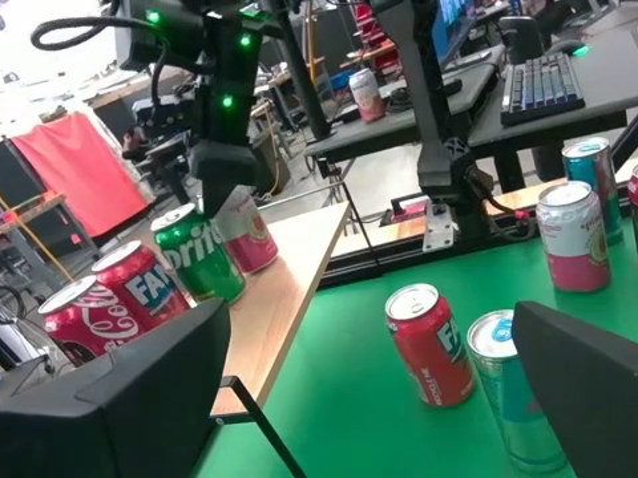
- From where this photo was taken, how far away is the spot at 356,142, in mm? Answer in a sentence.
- The camera sees the spot at 356,142 at a depth of 1114 mm.
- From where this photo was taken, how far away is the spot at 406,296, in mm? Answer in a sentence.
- The camera sees the spot at 406,296 at a depth of 432 mm.
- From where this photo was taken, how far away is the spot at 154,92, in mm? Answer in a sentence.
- The camera sees the spot at 154,92 at a depth of 394 mm.
